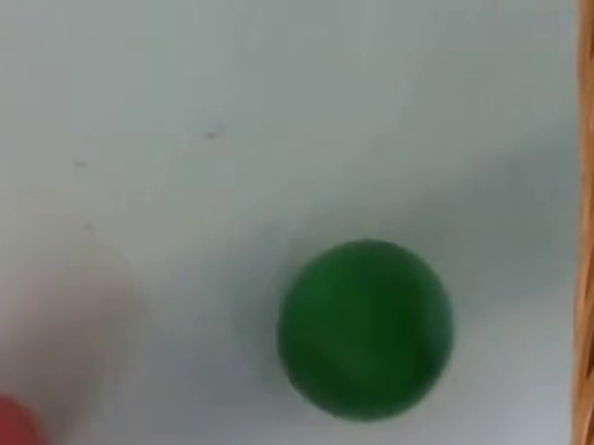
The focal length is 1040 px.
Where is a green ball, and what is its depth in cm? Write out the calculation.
Location: (367, 316)
Edges: (316, 405), (415, 256)
Apparent size = √((415 - 316)² + (405 - 256)²) = 179 px
Physical size ≈ 4.3 cm
Distance = focal length × physical size / apparent size = 1040 × 4.3 / 179 = 25.0 cm
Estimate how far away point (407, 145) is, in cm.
29.0
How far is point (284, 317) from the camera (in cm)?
26.0
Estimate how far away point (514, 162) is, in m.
0.305
